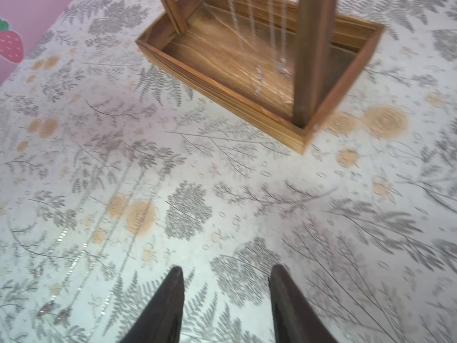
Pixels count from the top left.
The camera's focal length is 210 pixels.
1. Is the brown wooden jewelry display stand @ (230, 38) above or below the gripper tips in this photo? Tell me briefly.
The brown wooden jewelry display stand @ (230, 38) appears above the gripper tips in the photo.
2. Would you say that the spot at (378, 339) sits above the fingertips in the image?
No.
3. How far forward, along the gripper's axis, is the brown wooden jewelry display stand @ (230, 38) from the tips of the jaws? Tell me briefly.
About 31.3 cm along the axis.
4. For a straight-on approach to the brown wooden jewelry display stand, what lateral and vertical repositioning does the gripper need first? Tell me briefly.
0.5 cm right and 10.3 cm up should do it.
